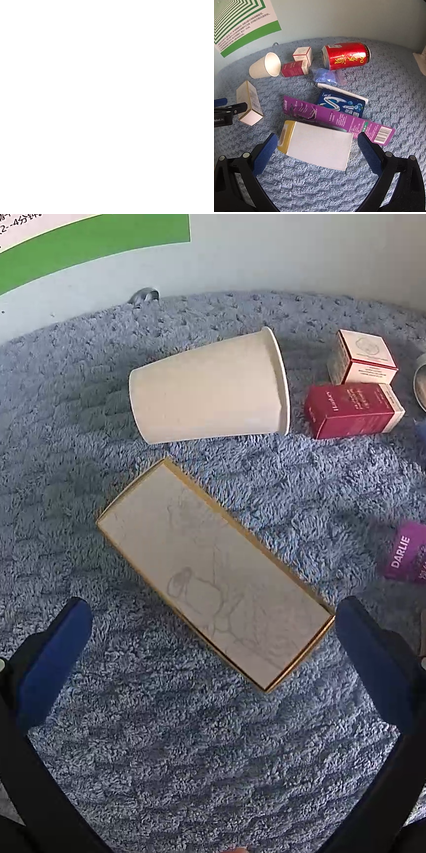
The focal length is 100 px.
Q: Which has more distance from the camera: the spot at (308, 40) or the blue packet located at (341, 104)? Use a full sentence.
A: In this photo, of the blue packet located at (341, 104) and the spot at (308, 40), the more distant one is the spot at (308, 40).
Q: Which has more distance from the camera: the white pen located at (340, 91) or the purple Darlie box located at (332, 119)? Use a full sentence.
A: In this photo, of the purple Darlie box located at (332, 119) and the white pen located at (340, 91), the more distant one is the white pen.
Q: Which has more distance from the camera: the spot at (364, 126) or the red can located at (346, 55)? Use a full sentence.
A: In this photo, of the red can located at (346, 55) and the spot at (364, 126), the more distant one is the red can located at (346, 55).
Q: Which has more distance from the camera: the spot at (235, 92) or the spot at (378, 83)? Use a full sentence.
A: In this photo, of the spot at (378, 83) and the spot at (235, 92), the more distant one is the spot at (235, 92).
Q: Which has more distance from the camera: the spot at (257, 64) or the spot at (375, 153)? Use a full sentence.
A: In this photo, of the spot at (375, 153) and the spot at (257, 64), the more distant one is the spot at (257, 64).
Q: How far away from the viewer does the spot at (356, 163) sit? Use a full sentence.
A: In this image, the depth of the spot at (356, 163) is roughly 6in.
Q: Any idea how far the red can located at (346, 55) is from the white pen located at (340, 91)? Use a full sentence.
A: Taking depth into account, the red can located at (346, 55) and the white pen located at (340, 91) are 3in apart.
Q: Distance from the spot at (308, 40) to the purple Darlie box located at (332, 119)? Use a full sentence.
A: Measured point to point, the purple Darlie box located at (332, 119) and the spot at (308, 40) are 13in apart.
